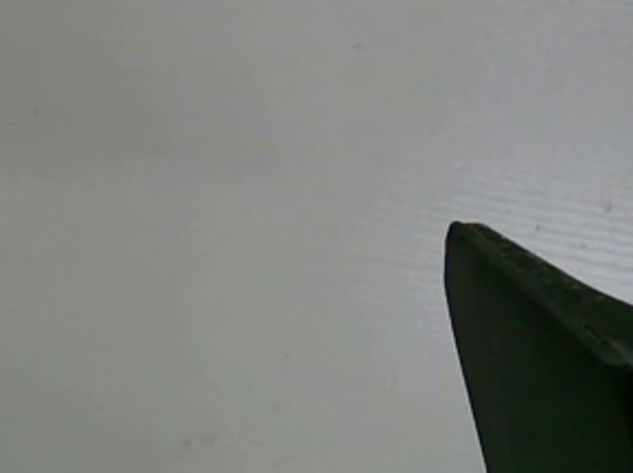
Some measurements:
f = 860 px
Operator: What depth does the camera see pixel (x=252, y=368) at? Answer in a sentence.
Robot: Its depth is about 377 mm.
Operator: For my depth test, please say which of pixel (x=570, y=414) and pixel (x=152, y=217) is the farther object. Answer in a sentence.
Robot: Pixel (x=152, y=217) is the more distant one.
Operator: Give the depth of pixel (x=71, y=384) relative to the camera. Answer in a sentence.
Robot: It's 372 mm away.
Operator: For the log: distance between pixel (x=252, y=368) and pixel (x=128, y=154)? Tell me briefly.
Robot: About 112 mm apart.
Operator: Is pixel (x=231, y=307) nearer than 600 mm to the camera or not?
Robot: yes
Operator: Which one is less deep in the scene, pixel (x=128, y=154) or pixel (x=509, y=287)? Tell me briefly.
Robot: Pixel (x=509, y=287), I think.
